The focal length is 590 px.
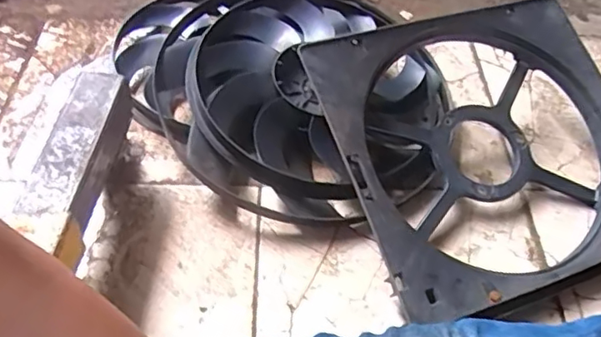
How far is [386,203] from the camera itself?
779mm

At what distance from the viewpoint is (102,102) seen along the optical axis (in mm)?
750

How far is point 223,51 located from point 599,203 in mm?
627

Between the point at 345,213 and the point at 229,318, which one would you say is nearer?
the point at 229,318

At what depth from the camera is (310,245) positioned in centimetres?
81.8

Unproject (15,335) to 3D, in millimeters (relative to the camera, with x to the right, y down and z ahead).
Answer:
(-150, 88, 323)

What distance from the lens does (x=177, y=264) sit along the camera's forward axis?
78.6 cm

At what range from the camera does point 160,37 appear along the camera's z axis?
1031 millimetres

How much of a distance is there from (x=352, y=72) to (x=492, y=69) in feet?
1.421

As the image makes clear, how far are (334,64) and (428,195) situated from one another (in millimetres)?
258

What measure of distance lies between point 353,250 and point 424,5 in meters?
0.647

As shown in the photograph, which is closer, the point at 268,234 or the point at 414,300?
the point at 414,300

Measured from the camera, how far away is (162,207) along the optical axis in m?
0.846

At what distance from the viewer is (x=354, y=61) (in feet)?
2.751

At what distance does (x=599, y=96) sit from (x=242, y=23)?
0.588m

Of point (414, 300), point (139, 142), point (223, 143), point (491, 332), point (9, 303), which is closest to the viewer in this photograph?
point (9, 303)

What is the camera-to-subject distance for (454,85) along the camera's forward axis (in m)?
1.075

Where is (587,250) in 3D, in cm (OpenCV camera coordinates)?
(40.1, 11.4, 79.5)

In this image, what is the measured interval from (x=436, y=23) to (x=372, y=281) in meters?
0.398

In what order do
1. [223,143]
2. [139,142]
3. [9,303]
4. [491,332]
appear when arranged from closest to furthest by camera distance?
[9,303]
[491,332]
[223,143]
[139,142]

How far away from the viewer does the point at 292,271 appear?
0.792m

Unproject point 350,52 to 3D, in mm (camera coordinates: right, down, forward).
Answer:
(74, -169, 846)
